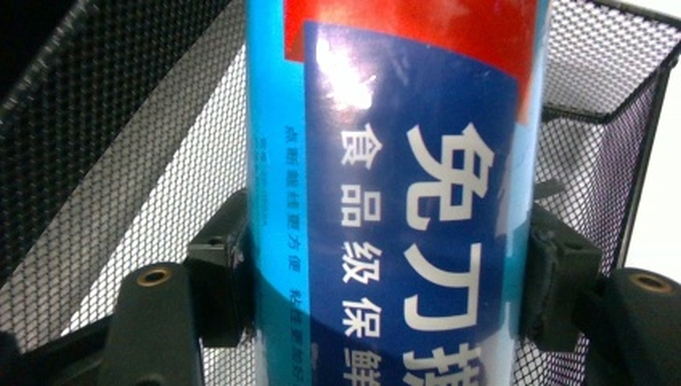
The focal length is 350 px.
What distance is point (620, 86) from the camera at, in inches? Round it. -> 7
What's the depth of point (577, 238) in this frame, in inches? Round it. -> 3
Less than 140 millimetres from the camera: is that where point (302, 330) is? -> yes
